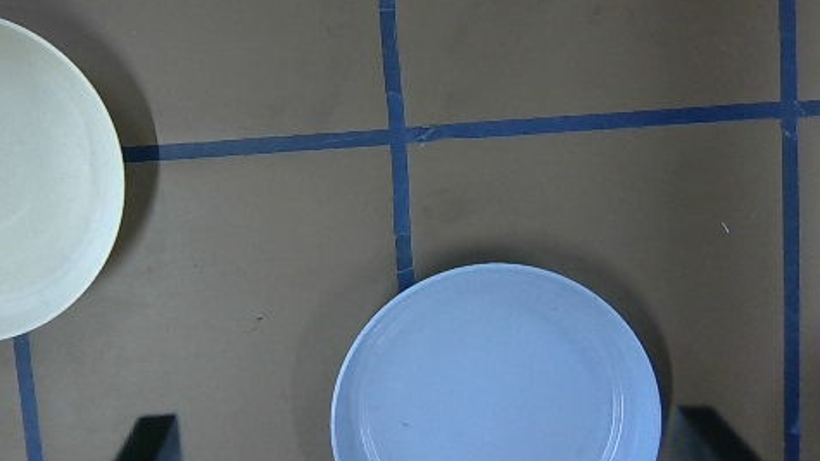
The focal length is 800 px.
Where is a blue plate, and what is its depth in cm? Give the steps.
Location: (498, 408)
Edges: (332, 409), (660, 409)
Size in pixels = 660 - 332 = 328 px
Actual size ≈ 20.2 cm
Distance from the camera = focal length × actual size / size in pixels = 800 × 20.2 / 328 = 49.3 cm
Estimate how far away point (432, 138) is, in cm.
49.6
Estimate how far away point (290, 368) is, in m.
0.513
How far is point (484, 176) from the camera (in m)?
0.498
